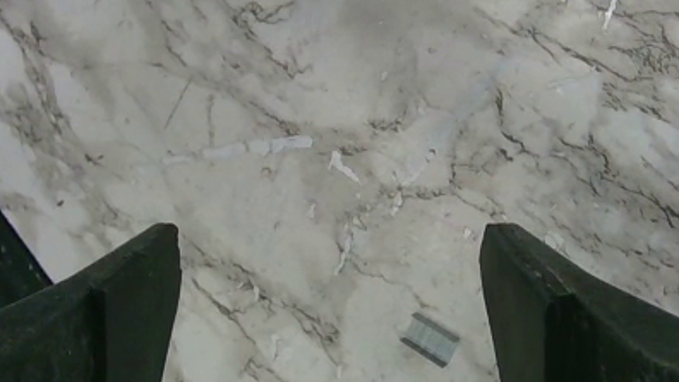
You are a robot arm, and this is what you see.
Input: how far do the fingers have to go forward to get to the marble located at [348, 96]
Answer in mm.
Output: 131
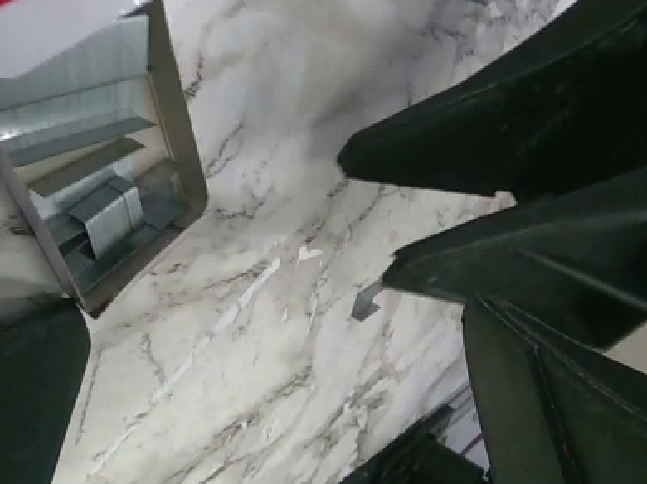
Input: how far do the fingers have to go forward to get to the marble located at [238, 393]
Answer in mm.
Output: 28
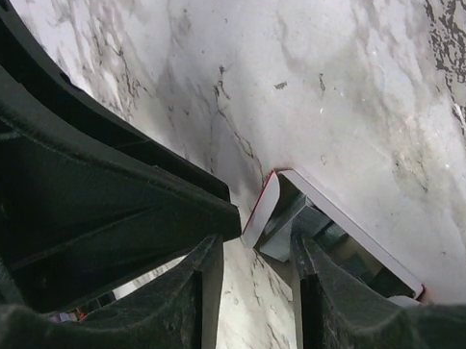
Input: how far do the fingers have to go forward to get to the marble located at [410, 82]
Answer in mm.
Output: 19
